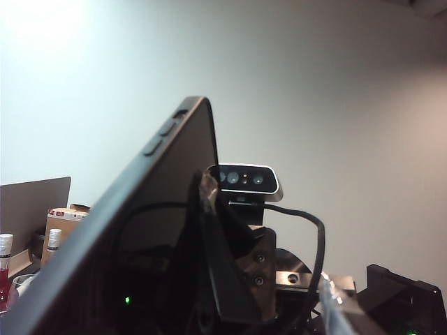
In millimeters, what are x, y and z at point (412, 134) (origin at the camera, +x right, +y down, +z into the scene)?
(1052, -195, 1833)

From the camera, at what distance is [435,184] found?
6.099ft

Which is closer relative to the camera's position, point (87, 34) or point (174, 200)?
point (174, 200)

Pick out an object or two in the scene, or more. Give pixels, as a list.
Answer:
- black phone (150, 231)

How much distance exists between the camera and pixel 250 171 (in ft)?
0.893

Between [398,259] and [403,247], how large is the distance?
72 mm

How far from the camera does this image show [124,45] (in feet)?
5.533

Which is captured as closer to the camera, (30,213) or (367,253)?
(30,213)

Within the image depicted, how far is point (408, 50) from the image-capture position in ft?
5.947

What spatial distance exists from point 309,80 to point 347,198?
0.704 m

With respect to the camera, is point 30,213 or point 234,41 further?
point 234,41

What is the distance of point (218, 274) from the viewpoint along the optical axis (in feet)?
0.542

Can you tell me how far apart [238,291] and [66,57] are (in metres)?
1.842

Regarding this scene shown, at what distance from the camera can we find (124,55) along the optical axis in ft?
5.543

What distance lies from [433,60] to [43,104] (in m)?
2.175

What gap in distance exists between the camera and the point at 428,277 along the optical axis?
1.888 m

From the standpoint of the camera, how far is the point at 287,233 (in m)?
1.766

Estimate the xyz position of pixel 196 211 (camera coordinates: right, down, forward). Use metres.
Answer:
(-0.016, 0.021, 0.152)
